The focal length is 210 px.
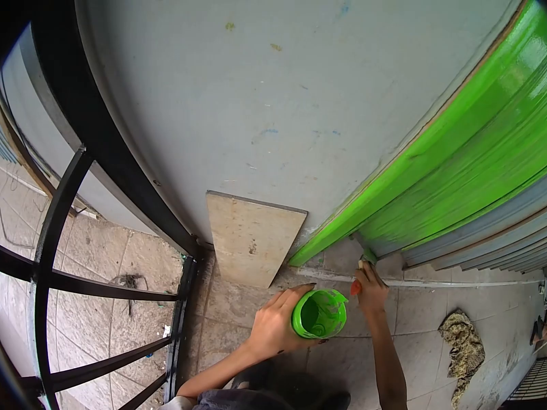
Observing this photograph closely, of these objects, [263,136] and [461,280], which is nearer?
[263,136]

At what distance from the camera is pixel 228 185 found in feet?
0.76

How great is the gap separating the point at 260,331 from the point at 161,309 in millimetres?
348

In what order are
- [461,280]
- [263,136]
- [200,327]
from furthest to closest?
1. [461,280]
2. [200,327]
3. [263,136]

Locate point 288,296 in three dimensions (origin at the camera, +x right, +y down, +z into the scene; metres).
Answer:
(0.021, 0.138, 0.296)

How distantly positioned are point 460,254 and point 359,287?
0.37m

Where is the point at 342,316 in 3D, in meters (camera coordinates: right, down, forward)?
(0.107, 0.177, 0.288)

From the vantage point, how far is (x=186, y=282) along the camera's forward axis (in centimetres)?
44.9

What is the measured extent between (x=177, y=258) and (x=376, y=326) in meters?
0.53

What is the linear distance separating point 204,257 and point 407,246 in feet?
1.69

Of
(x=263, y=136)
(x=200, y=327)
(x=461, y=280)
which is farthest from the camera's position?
(x=461, y=280)

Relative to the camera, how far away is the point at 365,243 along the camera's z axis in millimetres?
527

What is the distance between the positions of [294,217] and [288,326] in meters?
0.16

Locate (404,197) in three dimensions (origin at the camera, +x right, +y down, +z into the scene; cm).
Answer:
(25.3, -1.7, 35.2)

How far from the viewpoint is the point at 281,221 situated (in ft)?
0.90

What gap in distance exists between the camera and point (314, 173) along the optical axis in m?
0.19

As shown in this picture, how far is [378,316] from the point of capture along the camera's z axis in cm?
37.6

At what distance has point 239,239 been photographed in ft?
1.07

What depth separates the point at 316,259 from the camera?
56.0cm

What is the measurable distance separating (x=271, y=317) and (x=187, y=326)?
1.044ft

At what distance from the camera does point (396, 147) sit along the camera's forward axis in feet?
0.44
